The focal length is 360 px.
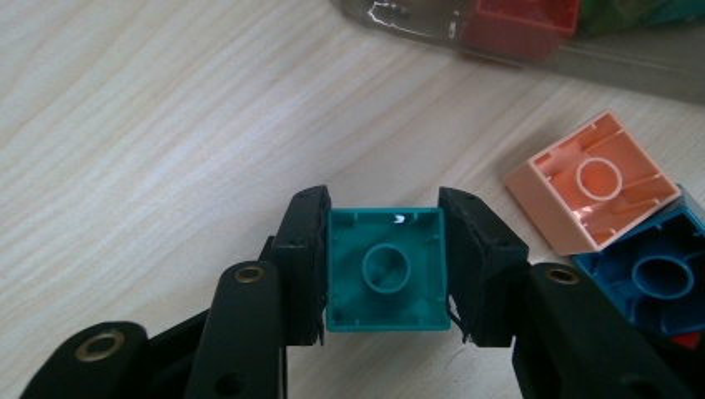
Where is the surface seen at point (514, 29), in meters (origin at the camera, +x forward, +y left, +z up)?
(0.119, -0.054, 0.057)

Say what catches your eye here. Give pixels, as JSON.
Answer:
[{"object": "teal brick", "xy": [386, 270]}]

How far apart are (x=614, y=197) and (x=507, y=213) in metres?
0.031

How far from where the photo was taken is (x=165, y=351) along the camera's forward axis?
64 millimetres

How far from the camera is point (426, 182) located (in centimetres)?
12.8

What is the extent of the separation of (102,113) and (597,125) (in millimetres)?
172

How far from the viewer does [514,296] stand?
7.5cm

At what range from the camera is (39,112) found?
136 mm

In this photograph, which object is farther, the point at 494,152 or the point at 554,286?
the point at 494,152

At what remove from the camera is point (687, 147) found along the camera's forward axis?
0.130 metres

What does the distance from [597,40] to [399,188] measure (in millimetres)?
94

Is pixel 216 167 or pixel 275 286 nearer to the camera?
pixel 275 286

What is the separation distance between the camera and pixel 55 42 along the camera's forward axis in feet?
0.467

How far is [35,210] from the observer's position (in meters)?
0.127

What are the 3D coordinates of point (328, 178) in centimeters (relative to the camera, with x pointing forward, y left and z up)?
(12.9, 0.8, 0.8)

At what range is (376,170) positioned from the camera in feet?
0.424

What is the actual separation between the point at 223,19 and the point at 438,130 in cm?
9.6

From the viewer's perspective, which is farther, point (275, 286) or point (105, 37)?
point (105, 37)
